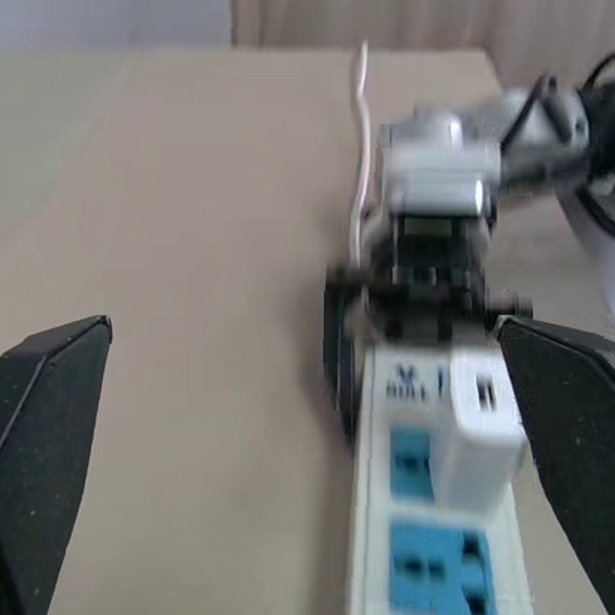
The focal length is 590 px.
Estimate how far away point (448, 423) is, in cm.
21.5
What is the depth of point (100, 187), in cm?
46.2
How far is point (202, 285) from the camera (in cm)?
36.1
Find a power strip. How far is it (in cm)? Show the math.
Pixel: (436, 573)
Endpoints: (356, 496), (512, 496)
Size in pixels = 512 - 356 = 156 px
Actual size ≈ 5.9 cm
Distance = focal length · actual size / size in pixels = 590 · 5.9 / 156 = 22.3 cm
